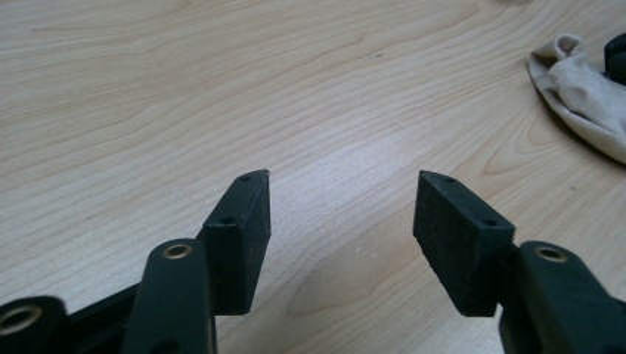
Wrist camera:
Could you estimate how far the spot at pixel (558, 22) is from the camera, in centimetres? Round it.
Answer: 29 cm
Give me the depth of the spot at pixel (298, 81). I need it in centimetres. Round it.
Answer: 20 cm
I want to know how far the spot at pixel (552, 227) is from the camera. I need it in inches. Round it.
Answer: 6 in
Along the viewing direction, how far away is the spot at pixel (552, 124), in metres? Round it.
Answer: 0.21 m
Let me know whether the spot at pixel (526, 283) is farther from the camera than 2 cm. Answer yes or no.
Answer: yes
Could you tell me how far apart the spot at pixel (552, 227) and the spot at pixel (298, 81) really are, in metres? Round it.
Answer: 0.16 m
